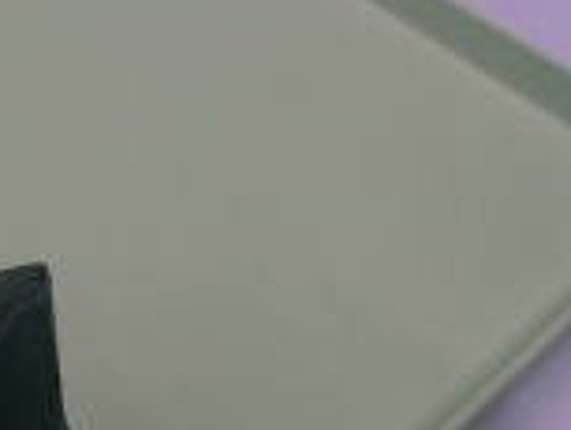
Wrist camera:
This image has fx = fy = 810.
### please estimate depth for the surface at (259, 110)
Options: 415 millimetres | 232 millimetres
232 millimetres

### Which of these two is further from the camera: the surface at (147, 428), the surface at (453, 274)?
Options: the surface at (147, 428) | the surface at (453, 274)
the surface at (453, 274)

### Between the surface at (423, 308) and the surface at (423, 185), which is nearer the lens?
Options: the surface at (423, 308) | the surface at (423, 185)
the surface at (423, 308)

